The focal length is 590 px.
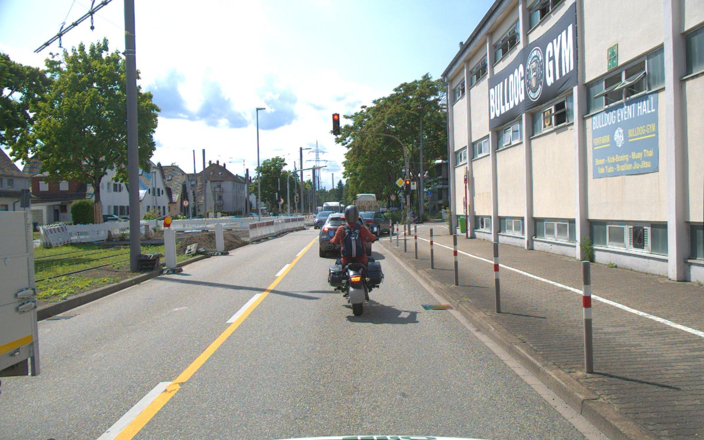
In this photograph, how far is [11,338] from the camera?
12.9ft

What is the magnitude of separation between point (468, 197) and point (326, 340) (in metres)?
22.1

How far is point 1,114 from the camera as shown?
21.5 metres

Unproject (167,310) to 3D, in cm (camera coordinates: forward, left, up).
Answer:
(1007, 324, -153)

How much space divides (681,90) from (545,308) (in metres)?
5.03

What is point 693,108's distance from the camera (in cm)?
1033

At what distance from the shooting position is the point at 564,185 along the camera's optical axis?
16462 mm

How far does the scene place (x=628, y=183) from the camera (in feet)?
41.8

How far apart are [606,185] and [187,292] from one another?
974cm

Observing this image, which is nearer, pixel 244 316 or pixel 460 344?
pixel 460 344

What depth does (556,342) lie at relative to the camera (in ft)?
21.3

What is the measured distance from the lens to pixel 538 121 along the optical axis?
1866 cm

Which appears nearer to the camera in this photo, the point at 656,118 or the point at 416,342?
the point at 416,342

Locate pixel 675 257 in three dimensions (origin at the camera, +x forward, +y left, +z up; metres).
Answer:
(10.76, -5.78, -0.72)

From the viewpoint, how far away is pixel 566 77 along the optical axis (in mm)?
15730

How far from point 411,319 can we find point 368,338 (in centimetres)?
146

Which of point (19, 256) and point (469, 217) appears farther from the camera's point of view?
point (469, 217)

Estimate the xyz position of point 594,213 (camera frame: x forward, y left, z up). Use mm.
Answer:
(14469, -5798, 65)

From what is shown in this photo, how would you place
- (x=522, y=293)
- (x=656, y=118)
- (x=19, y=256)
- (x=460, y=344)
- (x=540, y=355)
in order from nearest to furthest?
(x=19, y=256) < (x=540, y=355) < (x=460, y=344) < (x=522, y=293) < (x=656, y=118)

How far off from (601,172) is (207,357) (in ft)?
35.9

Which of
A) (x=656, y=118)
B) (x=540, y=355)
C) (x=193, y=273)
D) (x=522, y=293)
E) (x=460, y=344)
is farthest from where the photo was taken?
(x=193, y=273)

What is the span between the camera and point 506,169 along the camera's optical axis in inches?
874

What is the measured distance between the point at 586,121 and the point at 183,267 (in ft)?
40.4
